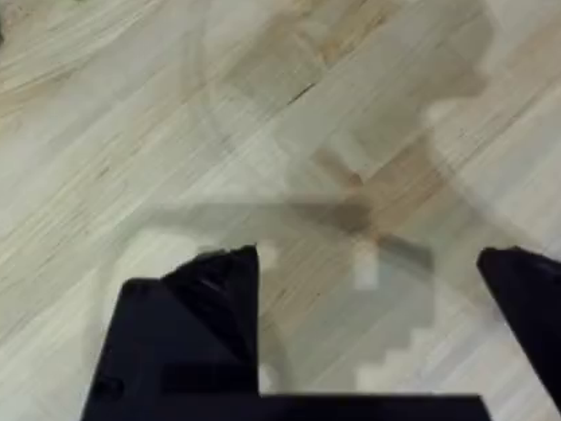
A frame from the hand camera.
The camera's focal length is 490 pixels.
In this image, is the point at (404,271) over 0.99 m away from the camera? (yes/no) no
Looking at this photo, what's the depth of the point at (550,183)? approximately 0.420 m
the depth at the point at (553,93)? approximately 0.429 m
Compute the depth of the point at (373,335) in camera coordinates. approximately 0.395 m
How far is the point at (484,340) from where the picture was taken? approximately 0.400 m
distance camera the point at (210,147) approximately 0.404 m
